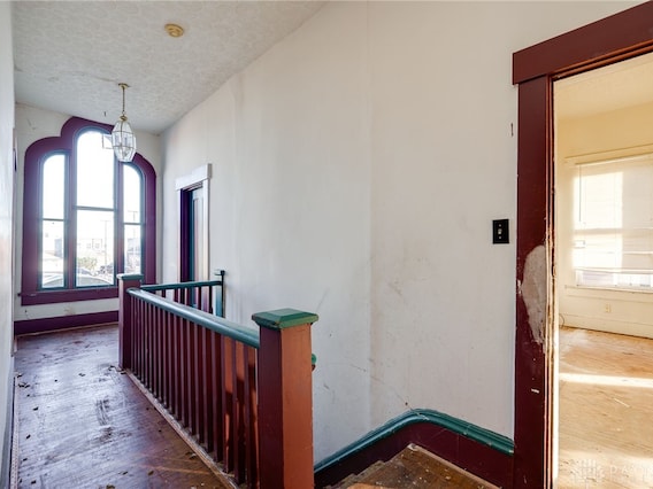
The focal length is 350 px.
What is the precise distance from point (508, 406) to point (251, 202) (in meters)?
2.63

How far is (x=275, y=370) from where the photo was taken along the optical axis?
127cm

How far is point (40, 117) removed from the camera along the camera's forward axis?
451 centimetres

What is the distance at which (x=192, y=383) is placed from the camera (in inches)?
78.9

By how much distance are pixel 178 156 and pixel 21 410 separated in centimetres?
348

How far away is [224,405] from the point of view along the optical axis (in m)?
1.69

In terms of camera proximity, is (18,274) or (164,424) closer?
(164,424)

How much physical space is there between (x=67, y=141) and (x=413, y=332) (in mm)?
5133

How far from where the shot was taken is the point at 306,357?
1319 millimetres

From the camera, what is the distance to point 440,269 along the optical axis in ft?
6.05

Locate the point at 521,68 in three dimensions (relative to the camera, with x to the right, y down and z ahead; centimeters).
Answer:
(86, -78, 154)

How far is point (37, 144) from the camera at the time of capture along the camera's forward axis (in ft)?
14.7

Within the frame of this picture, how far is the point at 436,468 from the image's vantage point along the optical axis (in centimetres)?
169

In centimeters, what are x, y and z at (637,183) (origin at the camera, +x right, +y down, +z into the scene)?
(365, -72, 406)

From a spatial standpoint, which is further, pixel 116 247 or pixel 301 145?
pixel 116 247

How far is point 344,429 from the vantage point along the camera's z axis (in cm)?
239

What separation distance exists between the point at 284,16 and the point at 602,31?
2110mm

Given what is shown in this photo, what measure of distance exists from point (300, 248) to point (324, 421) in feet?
4.29

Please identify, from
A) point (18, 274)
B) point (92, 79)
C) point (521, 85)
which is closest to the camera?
point (521, 85)

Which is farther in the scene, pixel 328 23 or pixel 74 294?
pixel 74 294

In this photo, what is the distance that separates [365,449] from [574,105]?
444cm

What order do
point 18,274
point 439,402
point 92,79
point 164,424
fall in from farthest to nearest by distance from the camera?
point 18,274
point 92,79
point 164,424
point 439,402

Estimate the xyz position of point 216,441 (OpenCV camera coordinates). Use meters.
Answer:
(-0.55, 0.99, 1.77)
